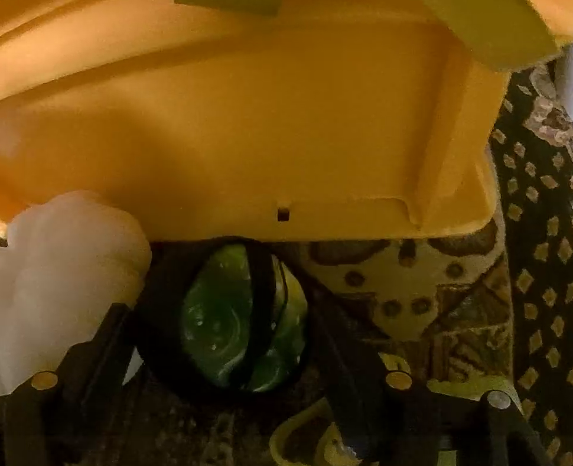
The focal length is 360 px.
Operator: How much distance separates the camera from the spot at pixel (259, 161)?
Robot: 5.4 inches
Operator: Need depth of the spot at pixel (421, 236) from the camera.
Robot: 5.9 inches
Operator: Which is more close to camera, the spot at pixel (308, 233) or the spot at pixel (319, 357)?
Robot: The spot at pixel (319, 357)
